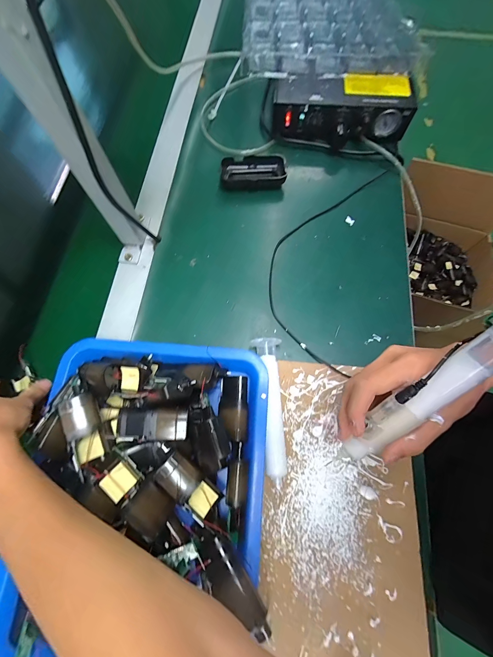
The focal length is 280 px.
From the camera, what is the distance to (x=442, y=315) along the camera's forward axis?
2.264ft

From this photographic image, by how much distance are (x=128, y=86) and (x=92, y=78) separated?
76 mm

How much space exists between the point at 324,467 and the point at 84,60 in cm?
87.7

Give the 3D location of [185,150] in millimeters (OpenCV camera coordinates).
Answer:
(-112, -323, 503)

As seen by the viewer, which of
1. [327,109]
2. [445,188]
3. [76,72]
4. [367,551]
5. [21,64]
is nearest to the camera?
[21,64]

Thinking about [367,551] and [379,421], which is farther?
[367,551]

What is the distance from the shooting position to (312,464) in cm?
33.7

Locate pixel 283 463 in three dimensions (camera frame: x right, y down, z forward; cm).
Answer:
(4.3, 15.8, 32.3)

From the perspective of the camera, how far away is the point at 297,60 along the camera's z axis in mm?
468

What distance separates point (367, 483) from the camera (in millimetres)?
329

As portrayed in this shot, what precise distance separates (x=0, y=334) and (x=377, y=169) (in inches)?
38.08

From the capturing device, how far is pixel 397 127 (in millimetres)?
483

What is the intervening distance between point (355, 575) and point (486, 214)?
3.842 ft

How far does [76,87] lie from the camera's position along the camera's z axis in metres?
0.61

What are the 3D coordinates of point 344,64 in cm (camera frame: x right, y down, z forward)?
(17.4, -46.7, 48.9)

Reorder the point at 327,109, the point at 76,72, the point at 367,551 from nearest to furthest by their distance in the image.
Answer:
the point at 367,551 → the point at 327,109 → the point at 76,72

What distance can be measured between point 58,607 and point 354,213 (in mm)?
548

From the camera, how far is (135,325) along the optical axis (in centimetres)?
40.0

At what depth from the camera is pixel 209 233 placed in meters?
0.46

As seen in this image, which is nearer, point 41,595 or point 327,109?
point 41,595

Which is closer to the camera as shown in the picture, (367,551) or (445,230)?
(367,551)

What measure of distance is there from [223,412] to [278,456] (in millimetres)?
82

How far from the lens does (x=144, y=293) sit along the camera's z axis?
1.371 ft
